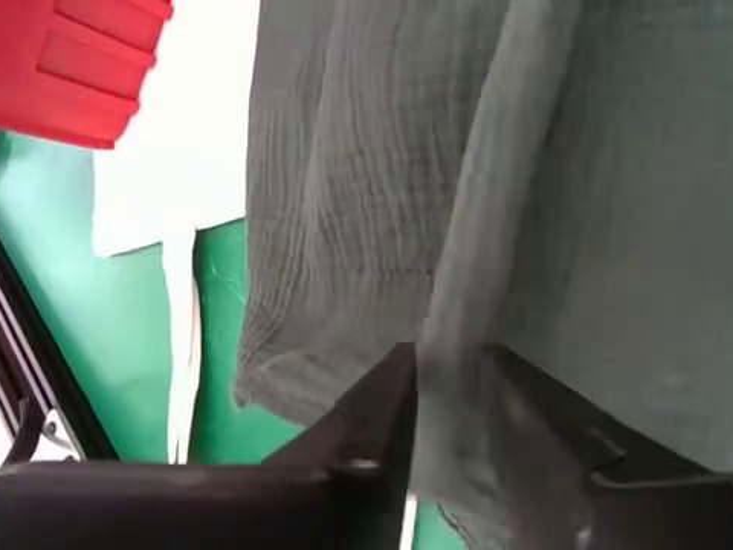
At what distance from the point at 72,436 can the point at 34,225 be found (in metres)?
0.185

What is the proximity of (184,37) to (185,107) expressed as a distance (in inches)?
1.84

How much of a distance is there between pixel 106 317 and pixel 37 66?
16.0 centimetres

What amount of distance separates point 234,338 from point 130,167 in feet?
0.486

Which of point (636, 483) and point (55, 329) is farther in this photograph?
point (55, 329)

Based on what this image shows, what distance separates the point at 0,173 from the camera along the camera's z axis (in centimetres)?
45.0

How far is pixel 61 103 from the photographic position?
0.300 m

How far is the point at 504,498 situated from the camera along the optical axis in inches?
3.28

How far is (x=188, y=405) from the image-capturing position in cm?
28.6

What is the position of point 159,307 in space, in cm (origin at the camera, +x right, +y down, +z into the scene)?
(-13.0, 2.1, 31.5)

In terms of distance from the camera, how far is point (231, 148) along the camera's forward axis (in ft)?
0.928

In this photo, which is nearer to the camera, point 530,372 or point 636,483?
point 636,483

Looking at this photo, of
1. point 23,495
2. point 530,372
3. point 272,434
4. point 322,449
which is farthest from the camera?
point 272,434

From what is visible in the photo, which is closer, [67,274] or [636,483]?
[636,483]

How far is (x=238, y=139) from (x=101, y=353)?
0.186 metres

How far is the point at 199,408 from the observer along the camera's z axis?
0.945 ft

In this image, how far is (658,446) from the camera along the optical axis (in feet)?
0.201

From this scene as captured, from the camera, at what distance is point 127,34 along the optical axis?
11.94 inches

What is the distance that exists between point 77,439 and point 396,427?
1.102 feet

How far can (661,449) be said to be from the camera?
6.0cm

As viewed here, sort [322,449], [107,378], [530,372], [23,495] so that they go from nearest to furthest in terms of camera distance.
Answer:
[23,495] < [322,449] < [530,372] < [107,378]

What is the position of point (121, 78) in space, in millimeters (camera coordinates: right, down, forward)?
(-154, -123, 316)

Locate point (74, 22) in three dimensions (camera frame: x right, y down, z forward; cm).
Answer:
(-16.1, -13.9, 27.7)
